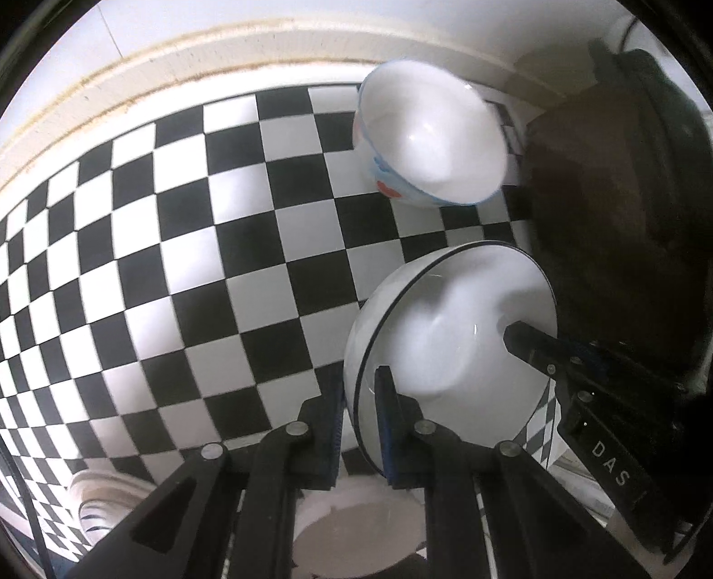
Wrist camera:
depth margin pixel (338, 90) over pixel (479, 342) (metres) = 0.028
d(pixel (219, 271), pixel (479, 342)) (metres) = 0.186
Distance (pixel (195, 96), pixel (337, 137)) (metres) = 0.135
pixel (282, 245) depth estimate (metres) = 0.192
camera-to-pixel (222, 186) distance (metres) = 0.179
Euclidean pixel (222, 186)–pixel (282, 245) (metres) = 0.066
